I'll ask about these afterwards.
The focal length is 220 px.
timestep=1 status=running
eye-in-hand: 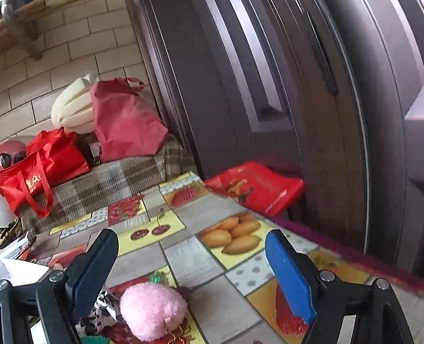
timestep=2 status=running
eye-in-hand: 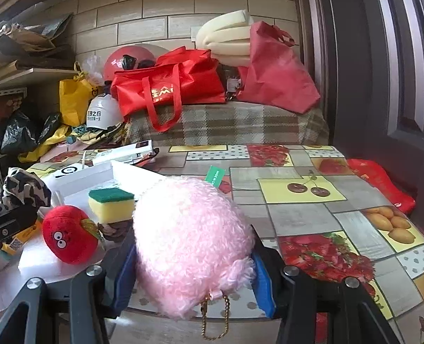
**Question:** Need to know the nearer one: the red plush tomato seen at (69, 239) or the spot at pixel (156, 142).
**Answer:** the red plush tomato seen at (69, 239)

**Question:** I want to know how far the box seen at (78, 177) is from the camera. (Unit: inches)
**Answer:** around 14.1 inches

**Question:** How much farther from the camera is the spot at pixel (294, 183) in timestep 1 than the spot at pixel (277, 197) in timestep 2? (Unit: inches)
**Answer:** 10.1 inches

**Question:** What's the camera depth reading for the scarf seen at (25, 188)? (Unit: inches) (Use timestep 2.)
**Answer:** around 4.7 inches

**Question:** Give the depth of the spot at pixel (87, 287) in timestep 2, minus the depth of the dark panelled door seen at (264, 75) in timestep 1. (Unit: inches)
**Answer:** -21.1 inches

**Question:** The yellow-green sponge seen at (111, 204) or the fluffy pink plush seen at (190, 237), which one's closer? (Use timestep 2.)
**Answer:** the fluffy pink plush

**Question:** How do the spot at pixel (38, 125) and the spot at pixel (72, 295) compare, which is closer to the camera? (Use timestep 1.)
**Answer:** the spot at pixel (72, 295)

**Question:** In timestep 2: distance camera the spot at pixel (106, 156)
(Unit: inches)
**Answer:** around 18.0 inches

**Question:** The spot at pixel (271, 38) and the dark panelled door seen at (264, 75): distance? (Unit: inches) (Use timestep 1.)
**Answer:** around 4.9 inches

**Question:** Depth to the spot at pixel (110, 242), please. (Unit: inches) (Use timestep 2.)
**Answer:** around 9.1 inches

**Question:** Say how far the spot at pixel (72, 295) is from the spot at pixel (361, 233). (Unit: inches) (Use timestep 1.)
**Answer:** around 16.9 inches

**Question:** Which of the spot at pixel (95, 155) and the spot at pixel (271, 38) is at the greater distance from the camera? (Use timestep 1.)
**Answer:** the spot at pixel (95, 155)

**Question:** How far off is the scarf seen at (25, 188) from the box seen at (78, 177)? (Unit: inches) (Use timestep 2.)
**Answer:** around 10.4 inches

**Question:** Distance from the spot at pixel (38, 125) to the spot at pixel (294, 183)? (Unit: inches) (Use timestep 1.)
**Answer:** around 46.7 inches

